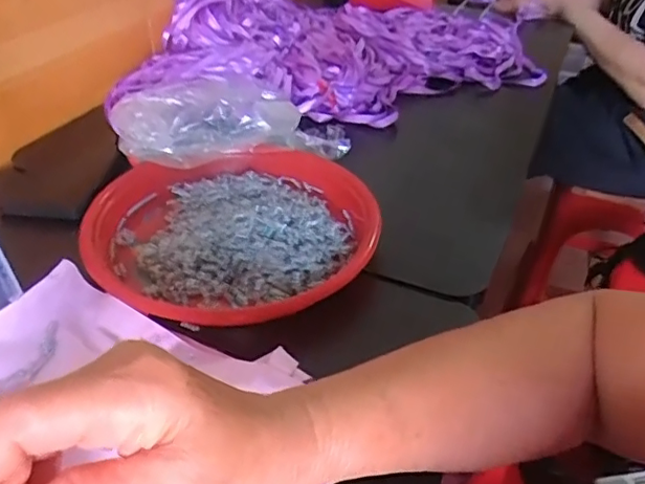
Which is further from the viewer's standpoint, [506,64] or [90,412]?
[506,64]

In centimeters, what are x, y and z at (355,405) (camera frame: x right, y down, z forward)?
(1.5, 7.6, 27.3)

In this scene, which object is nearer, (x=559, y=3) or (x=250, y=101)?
(x=250, y=101)

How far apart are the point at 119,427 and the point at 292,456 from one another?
0.075m

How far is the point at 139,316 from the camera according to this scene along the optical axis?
415 mm

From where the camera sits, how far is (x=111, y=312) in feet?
1.370

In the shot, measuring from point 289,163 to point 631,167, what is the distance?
769mm

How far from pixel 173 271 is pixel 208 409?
0.255 m

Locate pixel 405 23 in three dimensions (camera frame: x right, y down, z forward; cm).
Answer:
(12.0, -31.5, 85.4)

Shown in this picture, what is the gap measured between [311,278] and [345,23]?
0.480 metres

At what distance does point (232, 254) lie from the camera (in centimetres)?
46.8

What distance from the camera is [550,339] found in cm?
33.8

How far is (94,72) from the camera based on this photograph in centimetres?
73.7

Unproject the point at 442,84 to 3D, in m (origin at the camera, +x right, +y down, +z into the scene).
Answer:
(0.159, -0.208, 0.783)

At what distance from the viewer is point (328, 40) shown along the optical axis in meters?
0.754

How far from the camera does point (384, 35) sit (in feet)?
2.679

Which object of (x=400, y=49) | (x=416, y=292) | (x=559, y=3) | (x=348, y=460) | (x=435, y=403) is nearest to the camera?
(x=348, y=460)

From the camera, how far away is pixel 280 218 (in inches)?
19.57

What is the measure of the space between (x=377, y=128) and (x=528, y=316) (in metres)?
0.391

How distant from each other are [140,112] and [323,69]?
9.31 inches

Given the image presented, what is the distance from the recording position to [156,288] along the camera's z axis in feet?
1.488

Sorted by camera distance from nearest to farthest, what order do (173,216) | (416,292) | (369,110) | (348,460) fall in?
(348,460)
(416,292)
(173,216)
(369,110)

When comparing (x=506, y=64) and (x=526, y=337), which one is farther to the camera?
(x=506, y=64)
